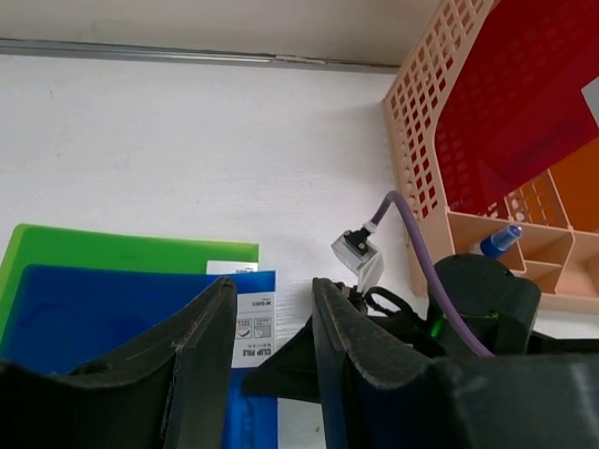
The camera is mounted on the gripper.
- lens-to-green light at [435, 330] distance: 31.2 cm
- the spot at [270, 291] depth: 41.6 cm
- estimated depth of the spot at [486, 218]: 46.3 cm
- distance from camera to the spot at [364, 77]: 68.9 cm
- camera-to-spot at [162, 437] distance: 6.3 cm
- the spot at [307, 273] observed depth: 48.0 cm
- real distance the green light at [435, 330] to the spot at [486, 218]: 20.0 cm
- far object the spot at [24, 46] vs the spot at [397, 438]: the spot at [24, 46]
